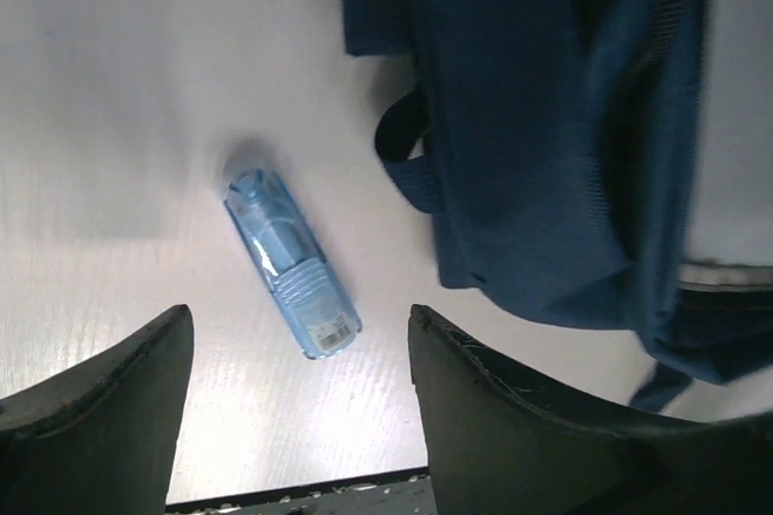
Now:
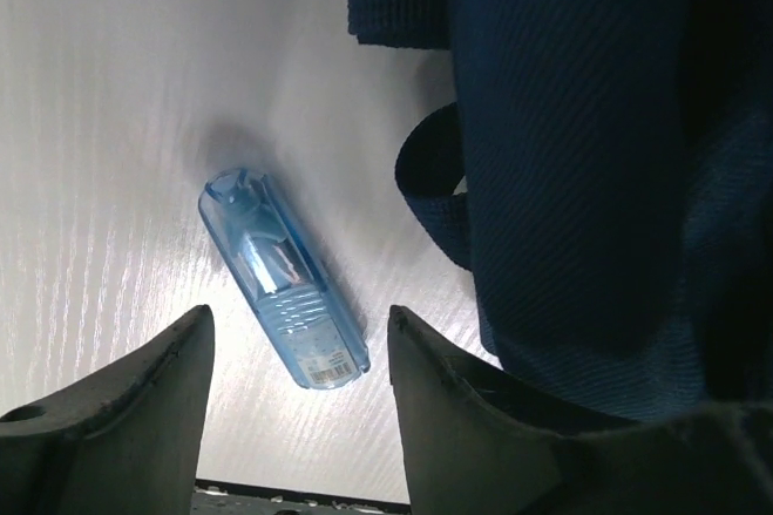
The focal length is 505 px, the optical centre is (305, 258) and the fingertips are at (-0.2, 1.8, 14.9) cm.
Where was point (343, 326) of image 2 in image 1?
[341, 290]
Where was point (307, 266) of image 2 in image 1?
[311, 241]
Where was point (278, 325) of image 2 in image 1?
[291, 298]
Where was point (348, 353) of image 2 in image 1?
[347, 315]
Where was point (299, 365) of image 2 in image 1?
[309, 334]
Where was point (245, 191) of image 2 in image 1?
[263, 186]
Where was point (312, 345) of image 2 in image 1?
[319, 312]
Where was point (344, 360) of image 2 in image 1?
[344, 322]
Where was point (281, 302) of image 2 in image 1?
[292, 276]
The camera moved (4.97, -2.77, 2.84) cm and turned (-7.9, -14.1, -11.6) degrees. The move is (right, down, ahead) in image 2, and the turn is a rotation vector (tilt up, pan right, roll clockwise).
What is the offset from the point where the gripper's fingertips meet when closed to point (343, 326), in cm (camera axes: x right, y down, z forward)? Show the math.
Match in image 1: (341, 290)
Lens distortion: small
Without the rotation = (341, 290) rotated by (7.9, 14.1, 11.6) degrees = (470, 240)
Parallax in x = 470 - 343 = 127 px
Pixels from centre = 470 - 305 = 165 px
Depth = (focal length · move right - pixels from centre · move ahead) / parallax = (505 · 4.97 - 165 · 2.84) / 127 = (2509.85 - 468.6) / 127 = 2041.25 / 127 = 16.1 cm
Right of the camera = (x - centre x) · depth / focal length = (343 - 305) · 16.1 / 505 = 1.2 cm
Down from the camera = (y - centre y) · depth / focal length = (326 - 258) · 16.1 / 505 = 2.2 cm
From the fingertips = (right, down, depth) - fingertips = (1.2, 2.2, 16.1) - (-0.2, 1.8, 14.9) = (1.4, 0.4, 1.2) cm
Would the fingertips close on that exact spot? maybe
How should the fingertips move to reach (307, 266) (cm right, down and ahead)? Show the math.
Match in image 1: (311, 241)
Lens distortion: small
Without the rotation = (311, 241) rotated by (7.9, 14.1, 11.6) degrees = (449, 183)
Parallax in x = 449 - 307 = 142 px
Pixels from centre = 449 - 305 = 144 px
Depth = (focal length · move right - pixels from centre · move ahead) / parallax = (505 · 4.97 - 144 · 2.84) / 142 = (2509.85 - 408.96) / 142 = 2100.89 / 142 = 14.8 cm
Right of the camera = (x - centre x) · depth / focal length = (307 - 305) · 14.8 / 505 = 0.1 cm
Down from the camera = (y - centre y) · depth / focal length = (266 - 258) · 14.8 / 505 = 0.2 cm
From the fingertips = (right, down, depth) - fingertips = (0.1, 0.2, 14.8) - (-0.2, 1.8, 14.9) = (0.3, -1.6, -0.1) cm
Would the fingertips close on that exact spot? maybe
